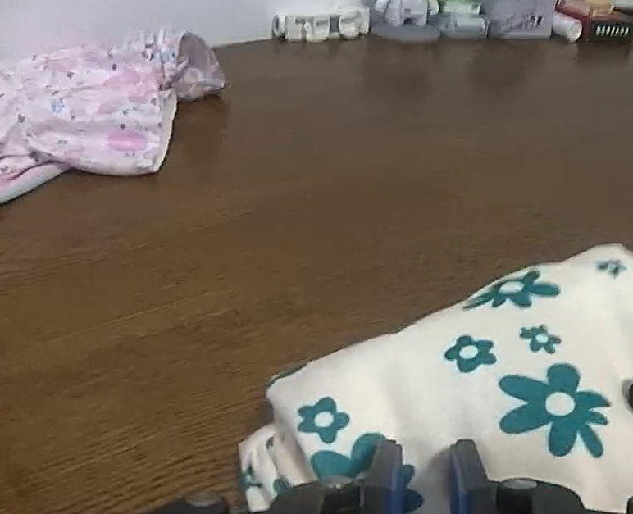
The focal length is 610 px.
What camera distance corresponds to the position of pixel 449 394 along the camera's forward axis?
0.176 meters

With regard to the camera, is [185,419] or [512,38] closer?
[185,419]

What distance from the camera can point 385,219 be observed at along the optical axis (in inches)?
13.91

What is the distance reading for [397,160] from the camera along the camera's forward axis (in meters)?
0.414

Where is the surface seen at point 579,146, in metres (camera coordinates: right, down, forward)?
(0.204, -0.091, 0.446)

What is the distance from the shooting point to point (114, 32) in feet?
2.027

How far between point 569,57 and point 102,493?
66.7cm

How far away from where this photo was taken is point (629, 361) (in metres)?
0.183

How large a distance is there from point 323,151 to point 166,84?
0.149m

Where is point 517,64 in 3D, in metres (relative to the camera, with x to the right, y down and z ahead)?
(0.211, -0.214, 0.617)

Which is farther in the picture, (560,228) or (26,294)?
(560,228)

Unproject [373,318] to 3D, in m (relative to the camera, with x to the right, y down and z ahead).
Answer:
(0.026, 0.029, 0.282)

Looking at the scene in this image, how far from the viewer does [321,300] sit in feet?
0.963

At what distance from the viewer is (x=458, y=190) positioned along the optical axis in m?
0.381

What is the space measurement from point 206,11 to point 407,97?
0.919ft

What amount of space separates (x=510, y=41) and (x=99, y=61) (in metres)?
0.486

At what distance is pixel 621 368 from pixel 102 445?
19.5 cm

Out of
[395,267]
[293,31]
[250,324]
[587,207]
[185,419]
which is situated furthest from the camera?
[293,31]

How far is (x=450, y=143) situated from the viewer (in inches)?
17.25

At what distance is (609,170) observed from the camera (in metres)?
0.412

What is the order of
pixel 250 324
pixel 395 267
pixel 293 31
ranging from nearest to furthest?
1. pixel 250 324
2. pixel 395 267
3. pixel 293 31

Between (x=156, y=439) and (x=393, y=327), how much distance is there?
11.8 cm
